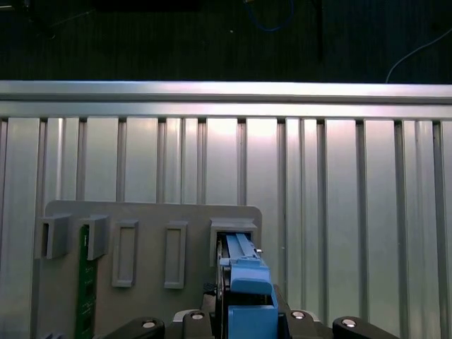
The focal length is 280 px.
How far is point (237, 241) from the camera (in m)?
0.199
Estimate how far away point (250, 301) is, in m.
0.115
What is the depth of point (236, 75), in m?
1.106
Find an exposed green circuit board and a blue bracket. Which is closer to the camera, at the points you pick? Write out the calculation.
Exposed green circuit board: pixel (87, 266), depth ≈ 24.5 cm
Blue bracket: pixel (250, 321), depth ≈ 11.0 cm
Comparison: 11.0 < 24.5
Closer to the camera: blue bracket
